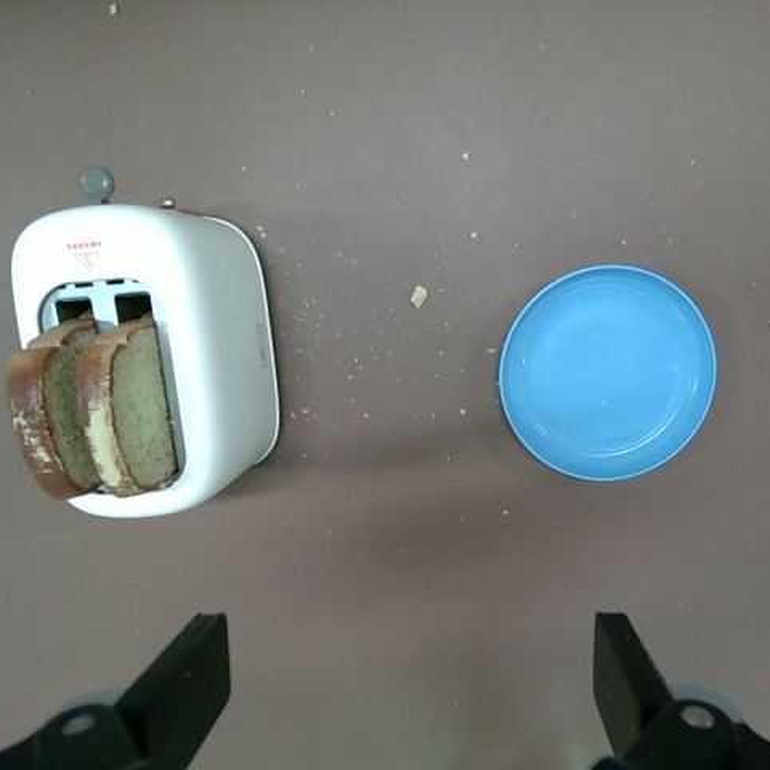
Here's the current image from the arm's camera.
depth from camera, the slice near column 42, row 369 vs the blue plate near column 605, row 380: closer
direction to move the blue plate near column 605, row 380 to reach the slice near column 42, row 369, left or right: left
